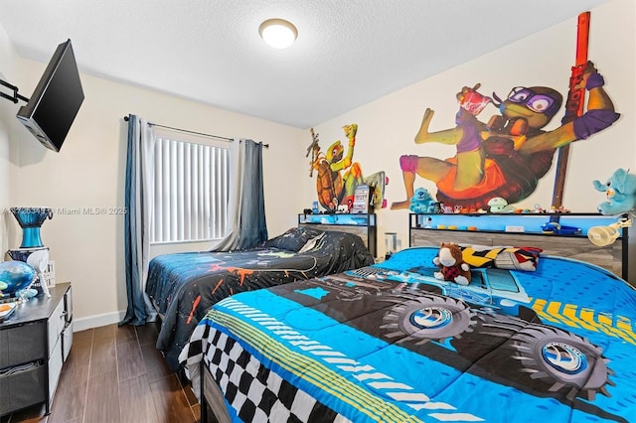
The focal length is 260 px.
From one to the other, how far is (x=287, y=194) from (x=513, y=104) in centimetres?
297

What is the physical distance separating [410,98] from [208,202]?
2.80 m

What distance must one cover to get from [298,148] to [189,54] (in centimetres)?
220

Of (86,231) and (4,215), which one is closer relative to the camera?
(4,215)

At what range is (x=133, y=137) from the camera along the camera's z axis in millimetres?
2805

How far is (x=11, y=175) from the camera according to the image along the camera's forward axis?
2307 mm

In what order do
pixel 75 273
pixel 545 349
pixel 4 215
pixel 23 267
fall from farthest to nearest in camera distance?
pixel 75 273 > pixel 4 215 > pixel 23 267 > pixel 545 349

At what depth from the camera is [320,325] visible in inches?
42.9

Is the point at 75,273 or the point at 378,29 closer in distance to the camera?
the point at 378,29

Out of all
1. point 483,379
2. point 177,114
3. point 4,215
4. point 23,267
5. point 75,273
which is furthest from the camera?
point 177,114

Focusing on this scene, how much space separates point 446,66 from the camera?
2457 mm

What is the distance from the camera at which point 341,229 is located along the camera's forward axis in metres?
3.38

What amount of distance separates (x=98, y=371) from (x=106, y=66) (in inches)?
104

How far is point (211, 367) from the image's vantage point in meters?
1.26

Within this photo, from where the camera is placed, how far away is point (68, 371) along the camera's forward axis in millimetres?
1903

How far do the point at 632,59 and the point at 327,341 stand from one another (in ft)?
8.20

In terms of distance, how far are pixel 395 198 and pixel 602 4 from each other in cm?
200

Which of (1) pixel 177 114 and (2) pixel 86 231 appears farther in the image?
(1) pixel 177 114

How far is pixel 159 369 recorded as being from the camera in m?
1.95

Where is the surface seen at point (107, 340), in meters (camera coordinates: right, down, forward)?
(-1.93, 1.18, 2.40)

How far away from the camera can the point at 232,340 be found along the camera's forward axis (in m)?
1.15

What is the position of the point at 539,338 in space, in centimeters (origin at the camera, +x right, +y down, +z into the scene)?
(83, 48, 98)

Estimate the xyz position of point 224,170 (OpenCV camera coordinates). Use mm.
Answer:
(-1303, -572, 3633)
